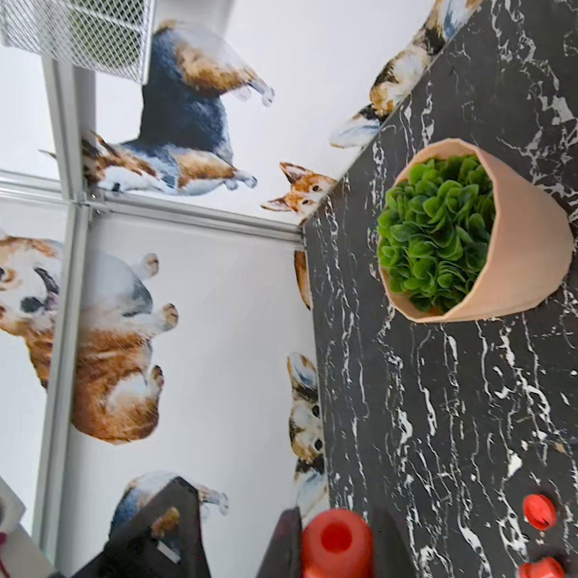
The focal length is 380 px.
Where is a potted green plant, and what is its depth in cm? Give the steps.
Position in the image: (475, 236)
Opposite edges: (387, 192), (542, 301)
Size in pixels = √((542 − 387)² + (301 − 192)²) = 189 px
True size ≈ 15.8 cm
Depth = focal length × true size / size in pixels = 380 × 15.8 / 189 = 31.8 cm
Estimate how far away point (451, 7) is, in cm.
46.6
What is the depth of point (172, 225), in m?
0.73
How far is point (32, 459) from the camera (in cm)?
53.5
